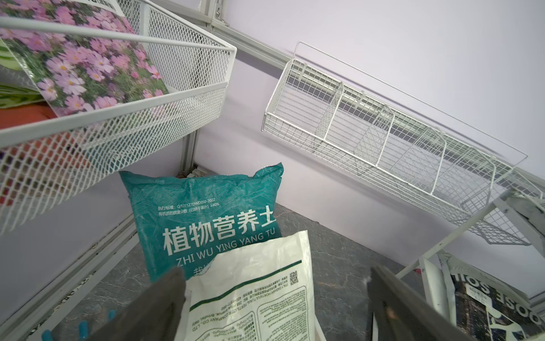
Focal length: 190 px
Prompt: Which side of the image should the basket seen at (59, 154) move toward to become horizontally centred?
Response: right

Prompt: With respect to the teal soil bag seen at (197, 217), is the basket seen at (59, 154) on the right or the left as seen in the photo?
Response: left

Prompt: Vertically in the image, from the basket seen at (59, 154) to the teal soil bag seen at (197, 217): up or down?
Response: down

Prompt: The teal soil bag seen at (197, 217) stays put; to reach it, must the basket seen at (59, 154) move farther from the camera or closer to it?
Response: farther

